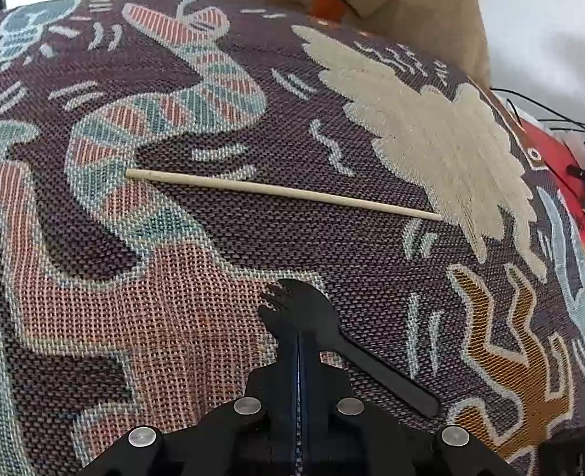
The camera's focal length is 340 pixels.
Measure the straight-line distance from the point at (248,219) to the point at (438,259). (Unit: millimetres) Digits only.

116

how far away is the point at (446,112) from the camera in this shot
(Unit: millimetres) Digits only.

288

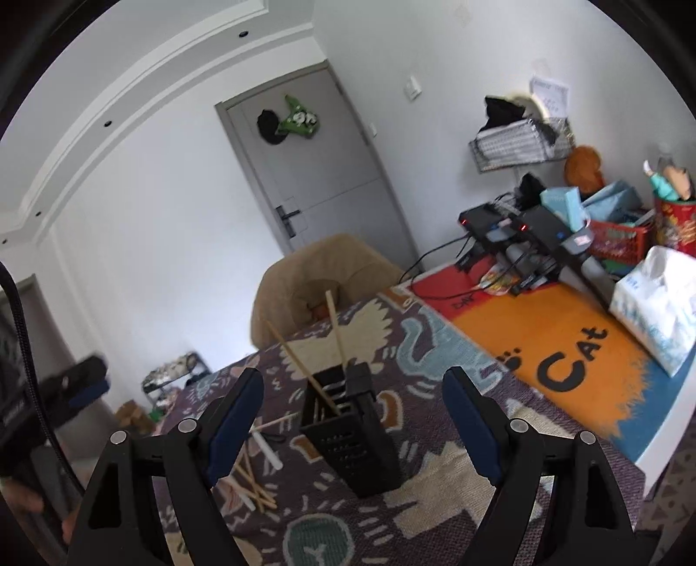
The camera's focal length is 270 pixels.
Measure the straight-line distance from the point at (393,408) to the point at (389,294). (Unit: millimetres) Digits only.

351

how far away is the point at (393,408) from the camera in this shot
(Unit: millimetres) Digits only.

317

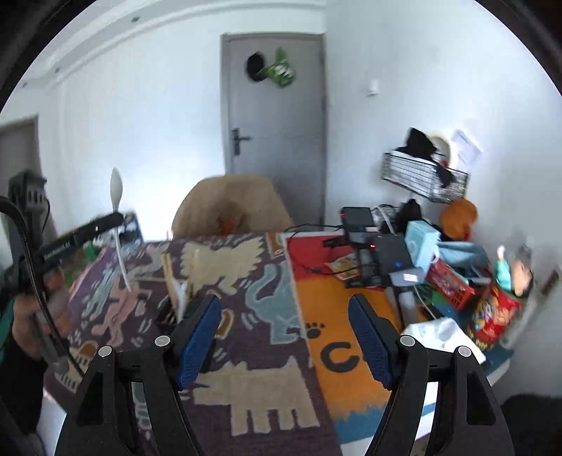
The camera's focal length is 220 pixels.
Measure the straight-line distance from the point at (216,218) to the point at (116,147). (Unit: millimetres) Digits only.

1594

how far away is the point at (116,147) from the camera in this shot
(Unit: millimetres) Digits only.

1426

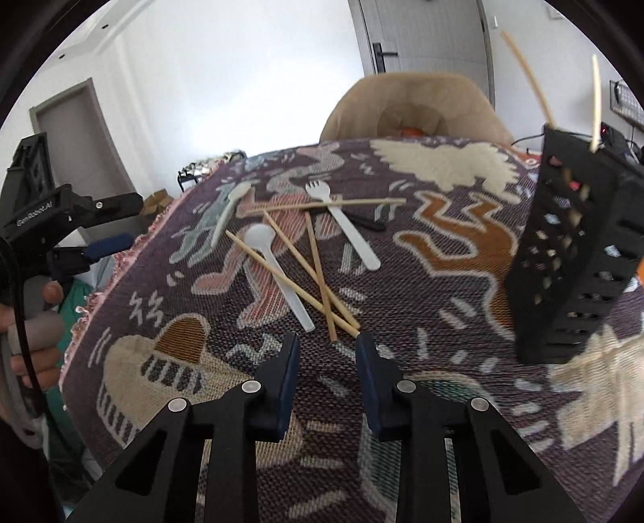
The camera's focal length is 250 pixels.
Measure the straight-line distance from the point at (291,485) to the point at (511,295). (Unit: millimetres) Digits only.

179

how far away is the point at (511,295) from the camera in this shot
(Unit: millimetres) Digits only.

136

